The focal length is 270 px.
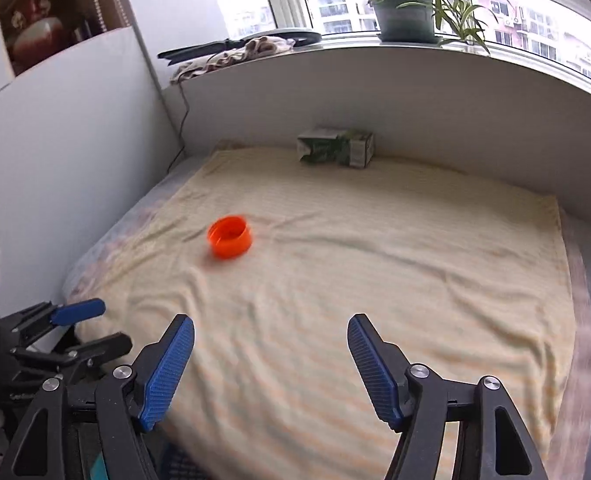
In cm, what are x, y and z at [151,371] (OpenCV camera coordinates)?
(-4.4, 4.1, 6.7)

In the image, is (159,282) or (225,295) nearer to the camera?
(225,295)

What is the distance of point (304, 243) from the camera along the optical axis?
0.270 meters

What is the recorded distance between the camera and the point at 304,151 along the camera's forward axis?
384 mm

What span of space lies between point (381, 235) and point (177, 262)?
0.741 feet

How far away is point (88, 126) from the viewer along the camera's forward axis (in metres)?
0.384

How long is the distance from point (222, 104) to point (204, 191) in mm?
194

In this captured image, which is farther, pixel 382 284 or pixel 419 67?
pixel 419 67

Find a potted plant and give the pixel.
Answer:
(407,10)

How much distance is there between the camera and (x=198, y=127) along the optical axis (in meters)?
0.529

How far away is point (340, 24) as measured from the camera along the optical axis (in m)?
0.833

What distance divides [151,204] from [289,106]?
30.0cm

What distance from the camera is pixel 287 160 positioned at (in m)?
0.419

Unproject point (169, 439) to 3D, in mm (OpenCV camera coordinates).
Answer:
(-99, 163, 155)

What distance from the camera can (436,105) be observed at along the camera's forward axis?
0.288 metres

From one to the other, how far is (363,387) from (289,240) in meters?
0.164

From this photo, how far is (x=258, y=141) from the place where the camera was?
48.8 centimetres
